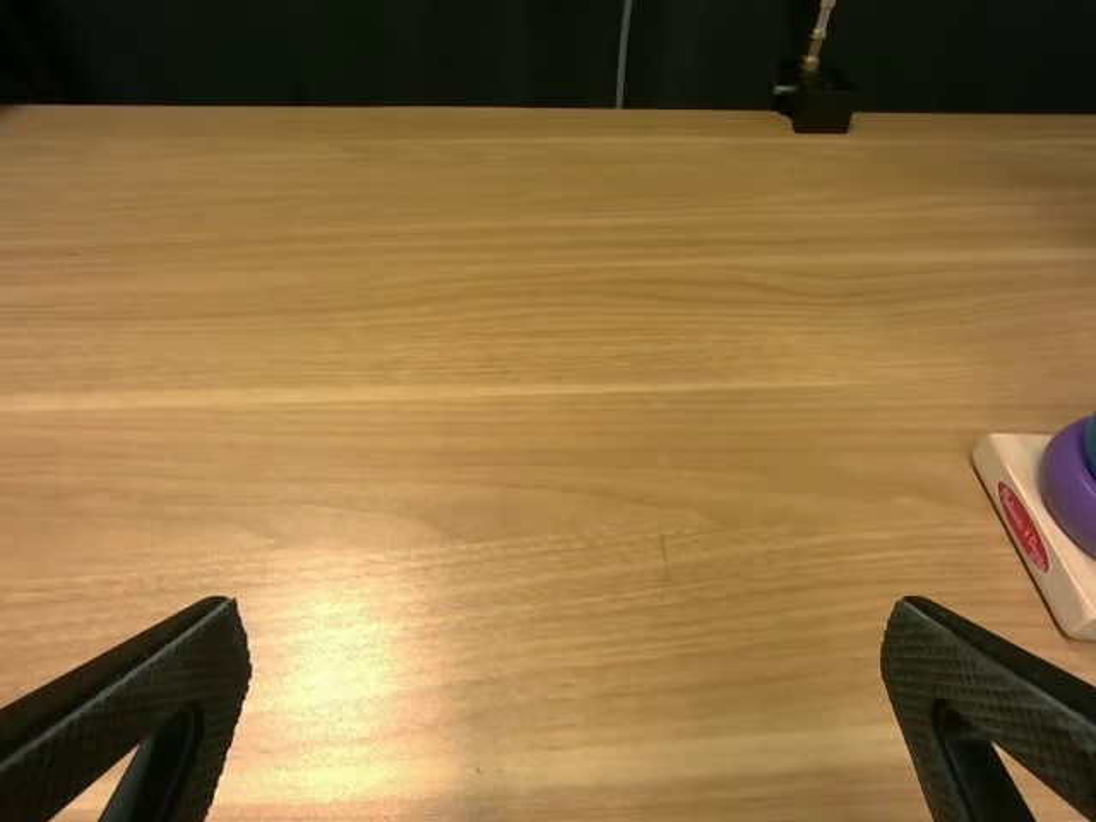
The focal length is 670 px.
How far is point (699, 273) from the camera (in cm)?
38.7
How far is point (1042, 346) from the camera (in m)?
0.347
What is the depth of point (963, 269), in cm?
40.0
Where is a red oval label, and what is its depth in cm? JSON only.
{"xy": [1021, 526], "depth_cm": 24.8}
